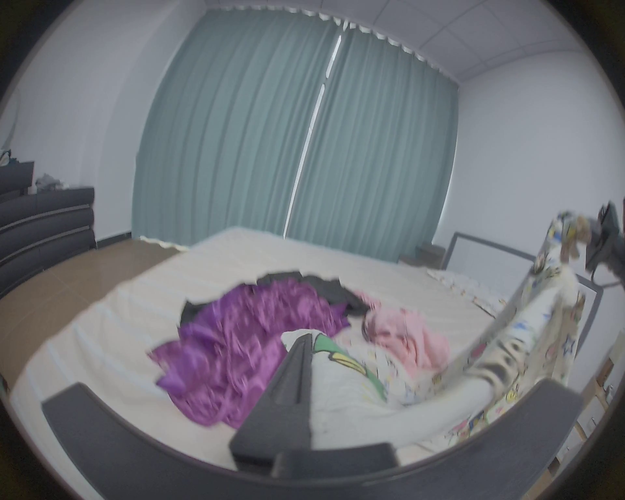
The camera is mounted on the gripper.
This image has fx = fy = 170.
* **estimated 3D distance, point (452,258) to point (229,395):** 1.918 m
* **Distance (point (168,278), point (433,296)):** 1.125 m
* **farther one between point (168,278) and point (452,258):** point (452,258)
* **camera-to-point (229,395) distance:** 0.152 m
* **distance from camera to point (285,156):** 1.312 m
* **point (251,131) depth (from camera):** 1.216 m
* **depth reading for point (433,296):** 0.762 m
